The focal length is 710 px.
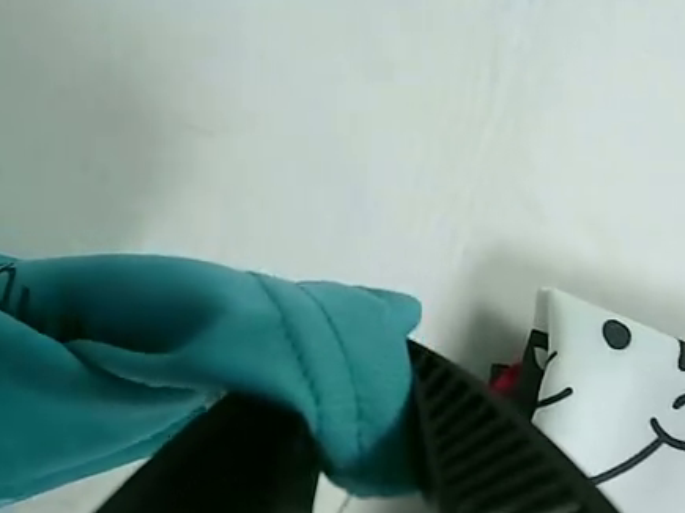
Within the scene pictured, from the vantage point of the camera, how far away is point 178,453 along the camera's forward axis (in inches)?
4.12

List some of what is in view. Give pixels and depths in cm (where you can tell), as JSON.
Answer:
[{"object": "table", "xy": [444, 59], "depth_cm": 24.7}, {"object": "red shirt", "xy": [507, 381]}, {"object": "teal shirt", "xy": [131, 340]}, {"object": "white shirt", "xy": [681, 427], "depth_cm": 20.1}]

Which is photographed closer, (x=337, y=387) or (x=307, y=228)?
(x=337, y=387)

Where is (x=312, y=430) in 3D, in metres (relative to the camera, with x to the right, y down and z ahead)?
(-0.005, 0.029, 0.117)

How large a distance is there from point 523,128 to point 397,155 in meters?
0.048

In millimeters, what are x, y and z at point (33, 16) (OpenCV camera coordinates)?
(-93, -73, 228)

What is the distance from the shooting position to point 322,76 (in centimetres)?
24.0

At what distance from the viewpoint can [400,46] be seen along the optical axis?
0.245 meters

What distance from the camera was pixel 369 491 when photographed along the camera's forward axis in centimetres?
12.2

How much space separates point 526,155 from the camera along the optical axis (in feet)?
0.821

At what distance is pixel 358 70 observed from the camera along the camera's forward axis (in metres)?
0.242

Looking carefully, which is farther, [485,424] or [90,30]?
[90,30]

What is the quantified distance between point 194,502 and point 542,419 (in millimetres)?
132

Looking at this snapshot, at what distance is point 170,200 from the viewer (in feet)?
0.759

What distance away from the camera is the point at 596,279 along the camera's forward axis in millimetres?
252

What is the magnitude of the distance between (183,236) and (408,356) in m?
0.121
